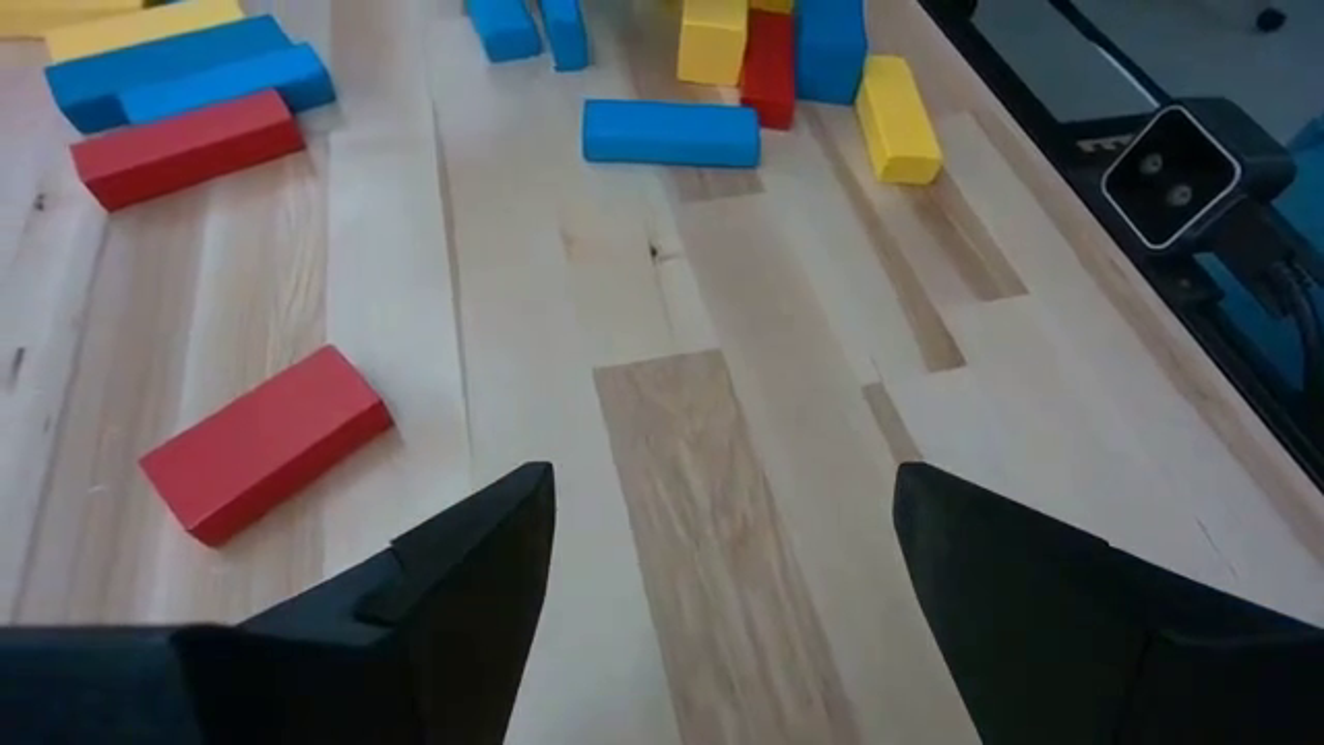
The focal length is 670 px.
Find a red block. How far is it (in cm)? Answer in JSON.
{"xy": [236, 464], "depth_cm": 18.8}
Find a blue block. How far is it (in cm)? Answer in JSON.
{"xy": [665, 133], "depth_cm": 28.0}
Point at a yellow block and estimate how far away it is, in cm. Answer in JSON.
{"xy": [890, 106], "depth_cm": 30.0}
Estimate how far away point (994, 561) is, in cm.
8.0
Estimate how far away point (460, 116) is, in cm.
29.7
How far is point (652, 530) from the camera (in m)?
0.20
